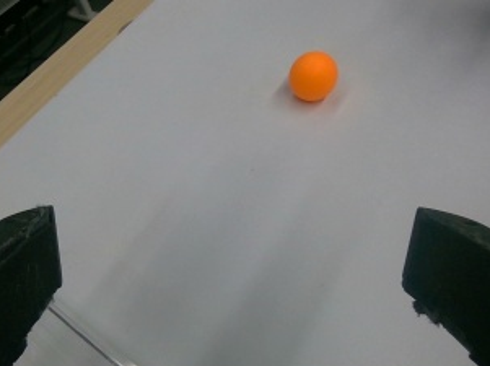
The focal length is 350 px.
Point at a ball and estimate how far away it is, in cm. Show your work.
Location: (311, 77)
Endpoints: (313, 51), (313, 103)
Size in pixels = 103 - 51 = 52 px
Physical size ≈ 4.2 cm
Distance from the camera = focal length · physical size / size in pixels = 350 · 4.2 / 52 = 28.3 cm
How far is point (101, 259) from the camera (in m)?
0.28
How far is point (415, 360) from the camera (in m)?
0.20
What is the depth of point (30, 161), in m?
0.35
